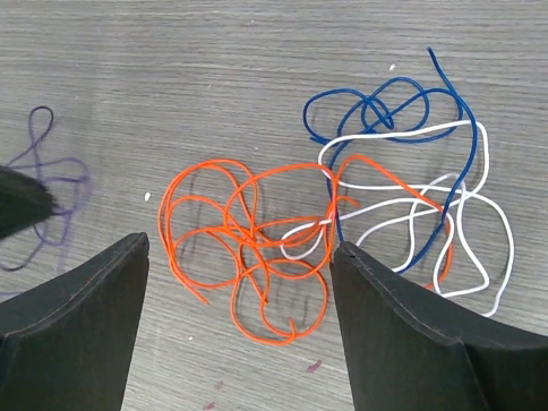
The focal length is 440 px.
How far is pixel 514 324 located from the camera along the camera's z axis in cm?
23.2

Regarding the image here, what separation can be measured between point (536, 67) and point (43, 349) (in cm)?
25.6

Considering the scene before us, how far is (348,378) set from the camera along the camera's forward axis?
0.25 meters

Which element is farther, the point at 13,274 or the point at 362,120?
the point at 13,274

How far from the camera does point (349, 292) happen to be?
5.04 inches

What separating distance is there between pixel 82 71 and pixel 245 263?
7.29 inches

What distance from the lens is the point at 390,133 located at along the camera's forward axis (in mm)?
252

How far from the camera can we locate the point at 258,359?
0.27 metres

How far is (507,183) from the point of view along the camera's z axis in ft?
0.77

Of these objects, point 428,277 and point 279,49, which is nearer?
point 428,277

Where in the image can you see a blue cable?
(392, 105)

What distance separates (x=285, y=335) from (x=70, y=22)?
0.27 meters

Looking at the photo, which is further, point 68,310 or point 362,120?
point 362,120

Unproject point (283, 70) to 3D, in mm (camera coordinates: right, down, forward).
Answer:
(6, -83, 271)

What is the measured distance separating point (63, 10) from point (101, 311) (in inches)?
11.90

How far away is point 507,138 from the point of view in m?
0.24

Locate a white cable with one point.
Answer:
(459, 220)

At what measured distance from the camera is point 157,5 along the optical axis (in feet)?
0.98

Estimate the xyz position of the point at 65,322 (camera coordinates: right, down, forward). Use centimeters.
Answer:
(-4.0, 2.2, 8.2)
